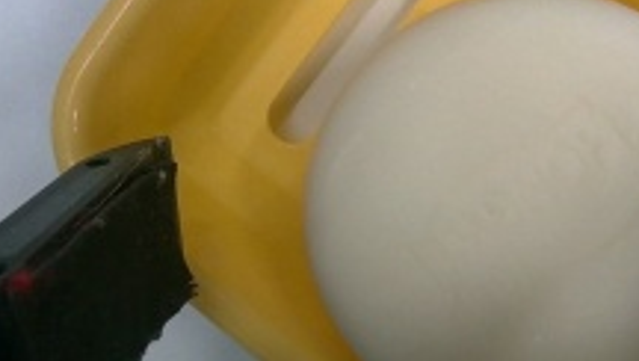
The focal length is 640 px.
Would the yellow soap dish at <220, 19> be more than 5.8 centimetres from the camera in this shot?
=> Yes
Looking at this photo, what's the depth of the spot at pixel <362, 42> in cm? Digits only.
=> 12.3
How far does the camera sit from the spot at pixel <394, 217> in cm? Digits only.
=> 8.6
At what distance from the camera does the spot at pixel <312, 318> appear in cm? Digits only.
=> 11.7
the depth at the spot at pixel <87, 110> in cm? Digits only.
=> 10.6
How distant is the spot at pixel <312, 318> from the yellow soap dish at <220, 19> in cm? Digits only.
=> 5.6
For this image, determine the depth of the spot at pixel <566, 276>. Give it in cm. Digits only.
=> 8.1
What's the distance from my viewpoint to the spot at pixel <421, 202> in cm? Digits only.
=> 8.5
